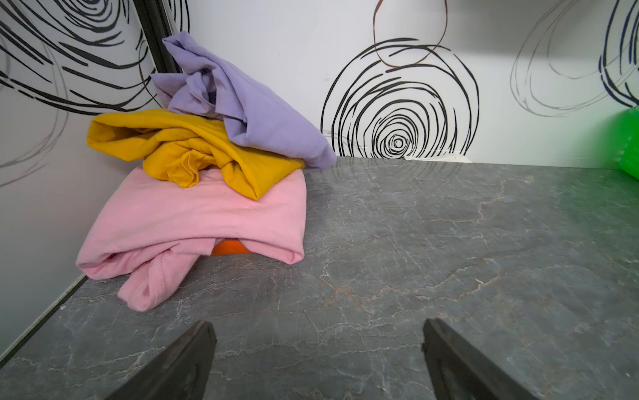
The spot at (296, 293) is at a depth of 0.223 metres.
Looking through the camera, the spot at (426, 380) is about 0.171 metres away.
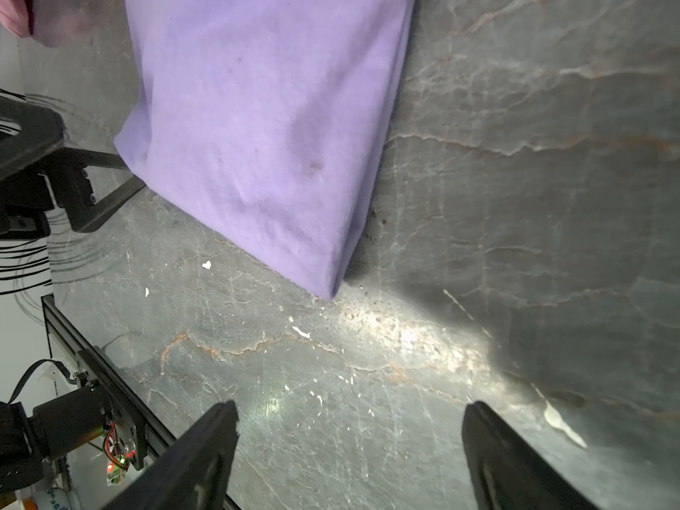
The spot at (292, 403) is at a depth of 0.184 metres.
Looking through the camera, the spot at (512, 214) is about 0.100 metres away.
